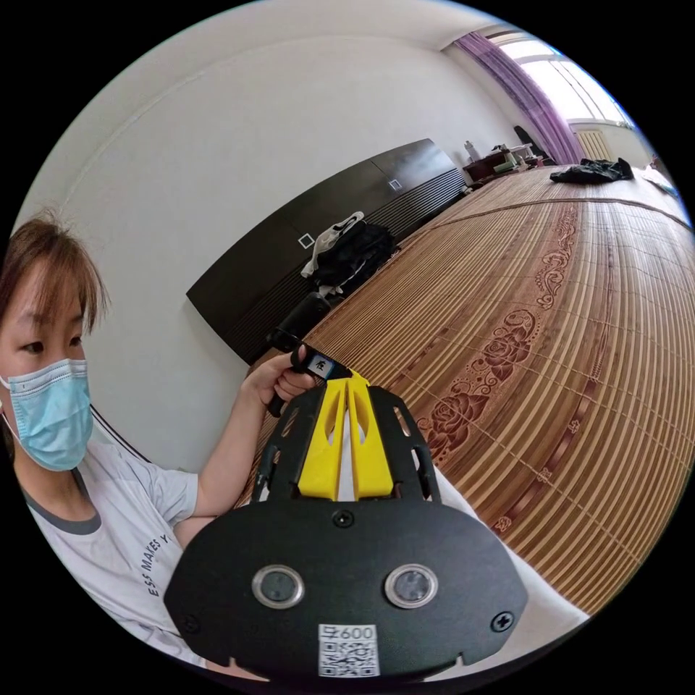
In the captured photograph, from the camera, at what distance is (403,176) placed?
1159 millimetres

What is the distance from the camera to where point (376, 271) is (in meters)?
0.890

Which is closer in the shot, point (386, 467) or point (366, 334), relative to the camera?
point (386, 467)

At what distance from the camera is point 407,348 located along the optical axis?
347mm

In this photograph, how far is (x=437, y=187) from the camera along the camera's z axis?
1.222m

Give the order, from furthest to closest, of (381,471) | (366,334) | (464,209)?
(464,209) > (366,334) > (381,471)

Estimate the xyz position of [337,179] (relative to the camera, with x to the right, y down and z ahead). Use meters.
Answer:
(-0.078, -1.226, 1.099)

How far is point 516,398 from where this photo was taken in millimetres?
160

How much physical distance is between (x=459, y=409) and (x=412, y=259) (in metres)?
0.670

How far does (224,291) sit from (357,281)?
0.878 meters

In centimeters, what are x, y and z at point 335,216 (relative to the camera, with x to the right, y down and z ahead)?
(-8.8, -91.9, 115.4)

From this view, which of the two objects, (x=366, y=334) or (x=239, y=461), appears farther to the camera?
(x=366, y=334)

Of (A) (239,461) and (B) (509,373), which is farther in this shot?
(A) (239,461)

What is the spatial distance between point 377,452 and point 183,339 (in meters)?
1.578

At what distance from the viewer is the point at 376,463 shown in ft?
0.222

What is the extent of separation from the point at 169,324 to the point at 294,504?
5.345ft

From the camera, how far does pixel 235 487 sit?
0.329 meters

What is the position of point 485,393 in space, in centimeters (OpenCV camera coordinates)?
(14.7, 3.8, 19.0)

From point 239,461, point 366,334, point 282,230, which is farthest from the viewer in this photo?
point 282,230

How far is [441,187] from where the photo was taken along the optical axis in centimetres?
122.9

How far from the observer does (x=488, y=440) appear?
15.6cm

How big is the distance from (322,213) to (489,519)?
4.947 ft

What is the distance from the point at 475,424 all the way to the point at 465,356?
101mm
